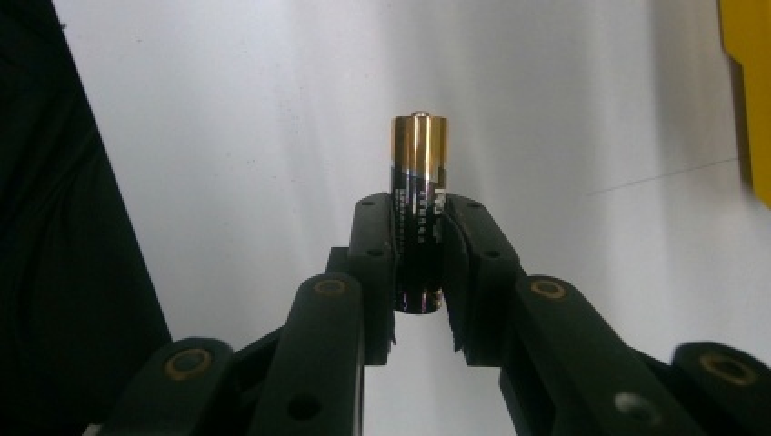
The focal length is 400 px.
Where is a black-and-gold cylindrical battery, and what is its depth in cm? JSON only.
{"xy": [419, 138], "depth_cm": 9.6}
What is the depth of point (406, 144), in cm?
9.7
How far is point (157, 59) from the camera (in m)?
0.169
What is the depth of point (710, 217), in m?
0.192
